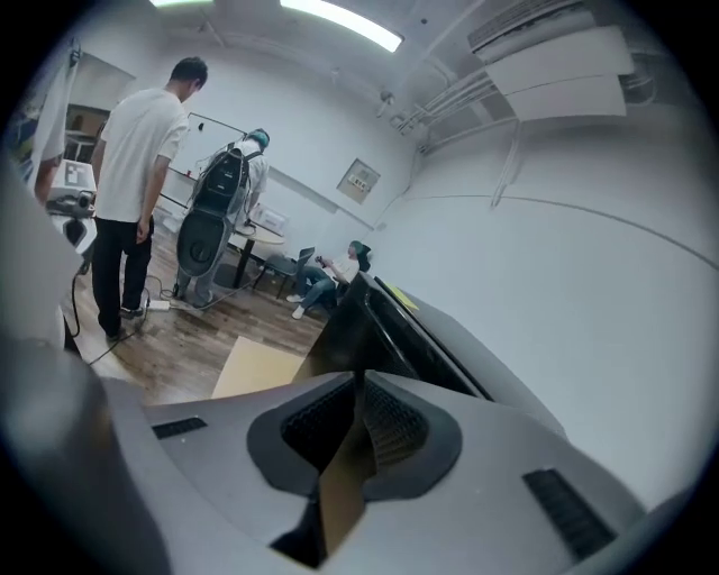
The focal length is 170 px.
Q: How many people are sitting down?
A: One
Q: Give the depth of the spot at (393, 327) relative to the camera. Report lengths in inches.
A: 6.8 inches
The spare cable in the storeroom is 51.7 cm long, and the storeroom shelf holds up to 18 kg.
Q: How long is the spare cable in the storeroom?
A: The spare cable in the storeroom is 51.7 cm long.
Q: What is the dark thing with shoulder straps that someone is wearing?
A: It is a backpack.
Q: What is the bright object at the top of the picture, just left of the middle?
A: A ceiling light
